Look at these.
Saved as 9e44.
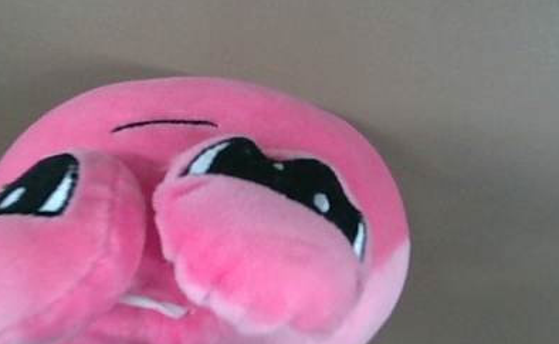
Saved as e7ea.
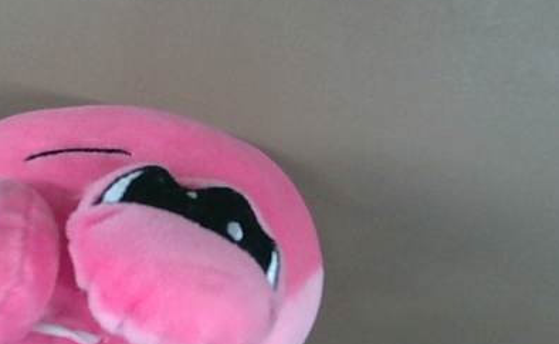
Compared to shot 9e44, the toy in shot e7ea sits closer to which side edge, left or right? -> Left
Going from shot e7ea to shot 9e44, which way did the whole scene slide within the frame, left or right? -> Right
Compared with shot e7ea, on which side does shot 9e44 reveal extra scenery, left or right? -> Left
